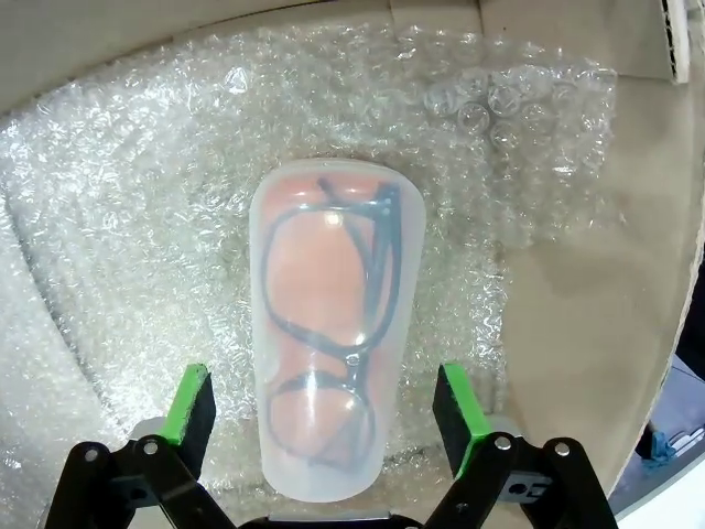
> Can you tell how far the point at (456, 103) is from the camera?
About 4.7 inches
> What's the z-distance of the point at (517, 359) from the camera?
About 7.1 inches
> closest to cam between the point at (455, 258) and the point at (349, 137)?
The point at (349, 137)
> How far is the point at (354, 479) from me, looking through this camera?
About 7.0 inches
> Give me the range from the camera to the point at (185, 55).
About 4.7 inches
> How far does the point at (288, 341) lie from the point of view of this shot?
About 5.9 inches
